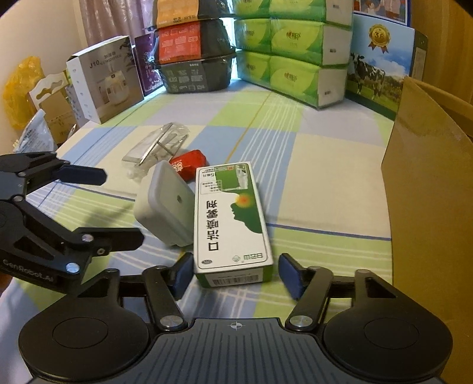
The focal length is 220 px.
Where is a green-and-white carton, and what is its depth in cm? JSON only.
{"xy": [232, 248], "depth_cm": 15.8}
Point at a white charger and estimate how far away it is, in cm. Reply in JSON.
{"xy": [163, 208], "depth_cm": 16.3}
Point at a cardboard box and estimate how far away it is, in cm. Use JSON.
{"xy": [102, 71], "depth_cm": 35.5}
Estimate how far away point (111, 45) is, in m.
0.33
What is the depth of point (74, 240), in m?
0.10
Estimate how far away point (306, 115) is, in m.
0.35
